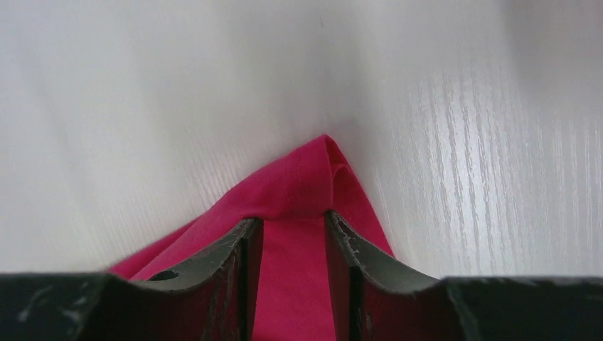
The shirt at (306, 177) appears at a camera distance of 144 millimetres.
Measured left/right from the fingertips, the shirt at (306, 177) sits 6 millimetres to the right.
